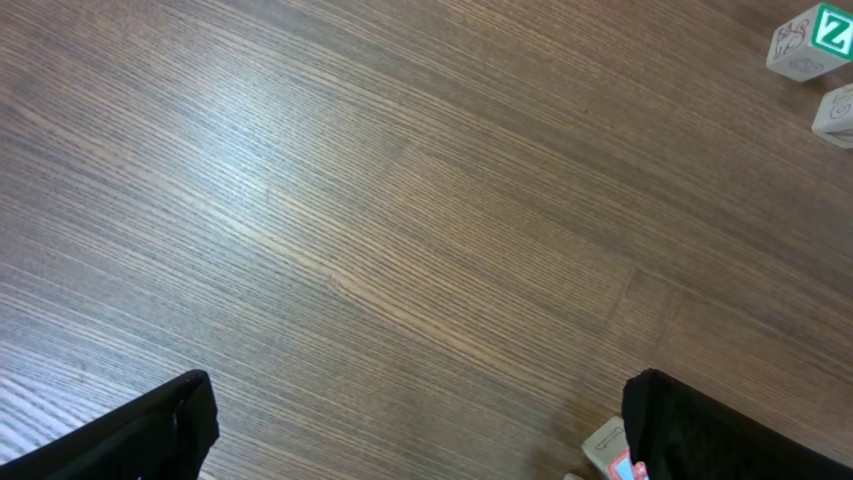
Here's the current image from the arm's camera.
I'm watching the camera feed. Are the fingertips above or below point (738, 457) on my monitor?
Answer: above
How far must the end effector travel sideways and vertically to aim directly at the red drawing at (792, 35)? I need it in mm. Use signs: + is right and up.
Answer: (233, 70)
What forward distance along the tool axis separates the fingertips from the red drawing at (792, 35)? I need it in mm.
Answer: 233
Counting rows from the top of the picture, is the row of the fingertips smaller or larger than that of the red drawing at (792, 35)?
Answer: larger
